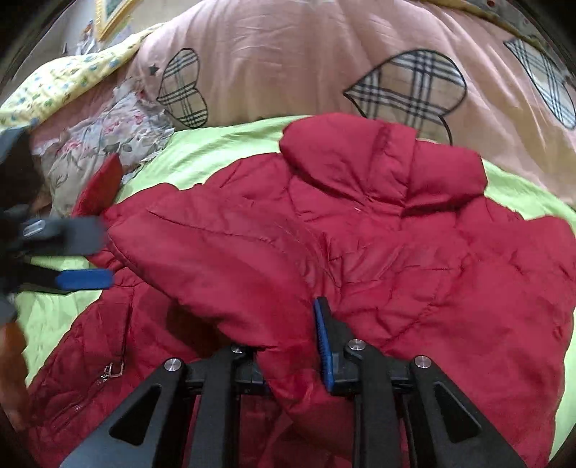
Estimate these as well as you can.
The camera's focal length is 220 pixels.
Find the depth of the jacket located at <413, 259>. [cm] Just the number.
16.3
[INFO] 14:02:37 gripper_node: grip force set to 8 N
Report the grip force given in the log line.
The grip force was set to 8 N.
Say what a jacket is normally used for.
A jacket is normally worn over other clothes to keep the upper body warm.
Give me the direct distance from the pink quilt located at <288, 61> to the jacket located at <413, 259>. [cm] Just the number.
35.0
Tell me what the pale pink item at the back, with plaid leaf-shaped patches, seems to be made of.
It seems to be made of soft, padded fabric.
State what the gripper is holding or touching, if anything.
The gripper's black jaws are gripping a fold of dark red fabric.
